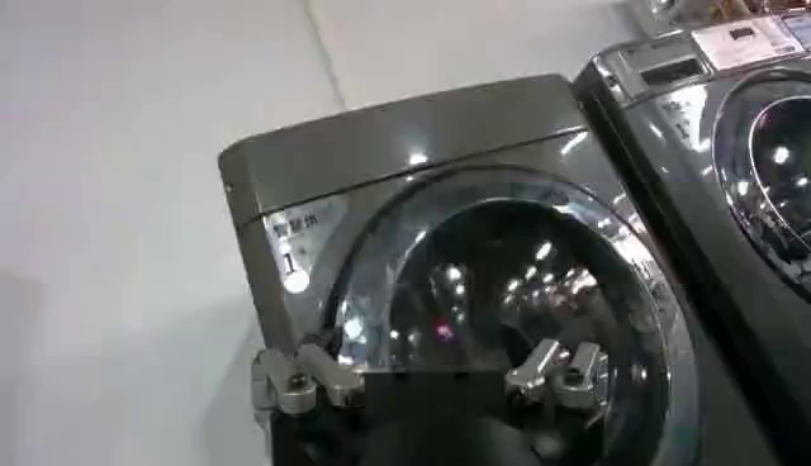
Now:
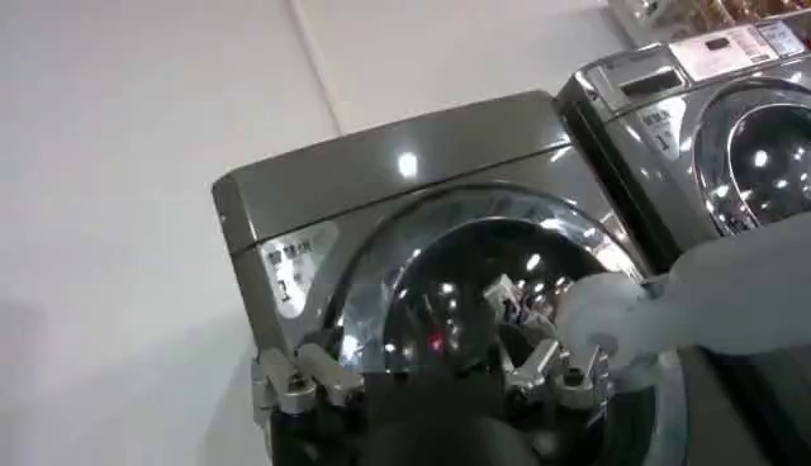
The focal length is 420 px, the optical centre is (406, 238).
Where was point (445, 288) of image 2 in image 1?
[452, 272]
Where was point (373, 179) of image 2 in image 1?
[383, 155]
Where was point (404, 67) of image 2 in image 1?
[416, 54]
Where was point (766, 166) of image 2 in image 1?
[787, 163]
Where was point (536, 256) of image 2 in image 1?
[548, 244]
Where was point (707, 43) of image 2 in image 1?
[731, 32]
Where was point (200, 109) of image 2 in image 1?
[208, 88]
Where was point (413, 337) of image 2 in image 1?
[419, 323]
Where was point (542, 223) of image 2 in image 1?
[558, 208]
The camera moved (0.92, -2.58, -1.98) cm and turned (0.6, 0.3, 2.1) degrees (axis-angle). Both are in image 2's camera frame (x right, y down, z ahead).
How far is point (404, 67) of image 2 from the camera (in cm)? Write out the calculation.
Match in image 1: (416, 54)
Lens distortion: small
Corrected for the turn = (416, 54) rotated by (-0.6, -0.3, -2.1) degrees = (407, 59)
Parallax in y = 59 - 67 = -8 px, too small to triangulate
Estimated depth: about 181.6 cm
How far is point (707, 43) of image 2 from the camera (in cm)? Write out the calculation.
Match in image 1: (731, 32)
Lens distortion: small
Corrected for the turn = (731, 32) rotated by (-0.6, -0.3, -2.1) degrees = (718, 27)
Parallax in y = 27 - 43 = -16 px
Pixels from centre = 27 - 238 = -211 px
Depth = (focal length * move down - pixels from centre * move ahead) / parallax = (420 * (-2.58) - (-211) * (-1.98)) / (-16) = (-1083.6 - 417.78) / (-16) = -1501.38 / (-16) = 93.8 cm
